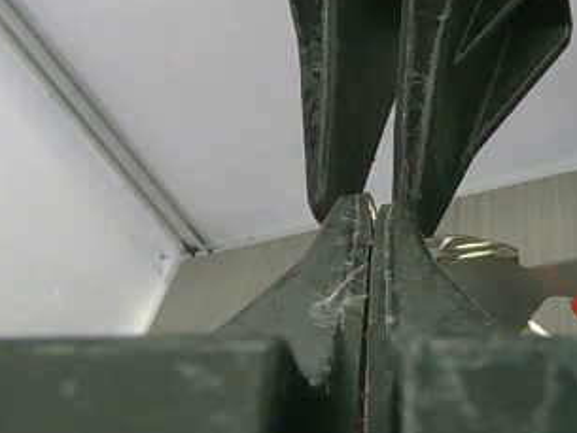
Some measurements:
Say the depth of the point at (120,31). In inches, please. The depth is 34.1 inches.
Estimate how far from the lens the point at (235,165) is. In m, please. 0.970 metres.
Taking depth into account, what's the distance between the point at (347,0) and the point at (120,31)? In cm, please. It's about 74.8 centimetres.
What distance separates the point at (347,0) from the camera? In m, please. 0.166 metres from the camera.
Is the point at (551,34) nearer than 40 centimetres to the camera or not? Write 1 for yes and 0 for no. 1
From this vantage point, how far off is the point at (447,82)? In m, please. Looks like 0.153 metres.
